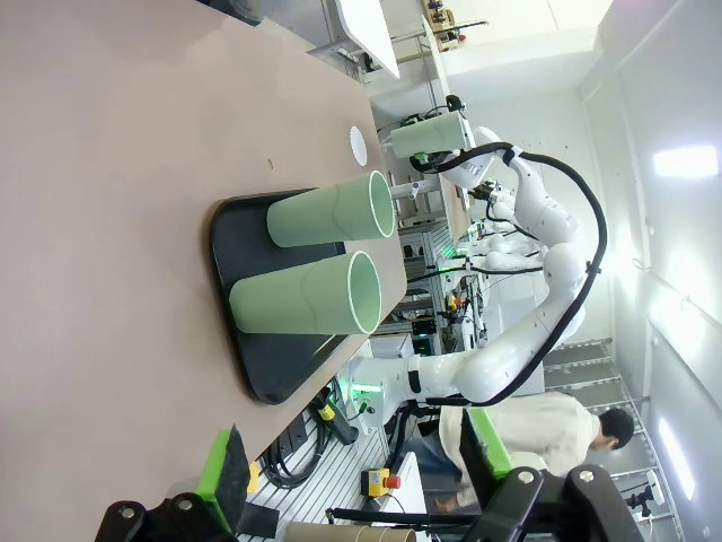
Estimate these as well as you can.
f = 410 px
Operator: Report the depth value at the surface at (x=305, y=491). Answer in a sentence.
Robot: Seen from the camera, the surface at (x=305, y=491) lies at a depth of 795 mm.
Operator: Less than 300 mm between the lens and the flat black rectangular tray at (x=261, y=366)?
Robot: No
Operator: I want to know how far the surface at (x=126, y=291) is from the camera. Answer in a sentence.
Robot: The distance from the camera to the surface at (x=126, y=291) comes out to 324 mm.
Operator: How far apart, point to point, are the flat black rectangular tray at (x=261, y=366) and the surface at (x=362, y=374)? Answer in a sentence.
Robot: Going straight from the flat black rectangular tray at (x=261, y=366) to the surface at (x=362, y=374) covers 569 mm.
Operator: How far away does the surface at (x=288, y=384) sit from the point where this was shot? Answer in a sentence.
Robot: By my estimate, the surface at (x=288, y=384) is 540 mm from the camera.
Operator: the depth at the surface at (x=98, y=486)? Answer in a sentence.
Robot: The camera is separated from the surface at (x=98, y=486) by 257 mm.
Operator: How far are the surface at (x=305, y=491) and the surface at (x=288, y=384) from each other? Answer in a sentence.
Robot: Going straight from the surface at (x=305, y=491) to the surface at (x=288, y=384) covers 403 mm.
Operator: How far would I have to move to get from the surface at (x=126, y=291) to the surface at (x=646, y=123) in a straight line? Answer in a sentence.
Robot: A straight line from the surface at (x=126, y=291) to the surface at (x=646, y=123) would be 4180 mm long.
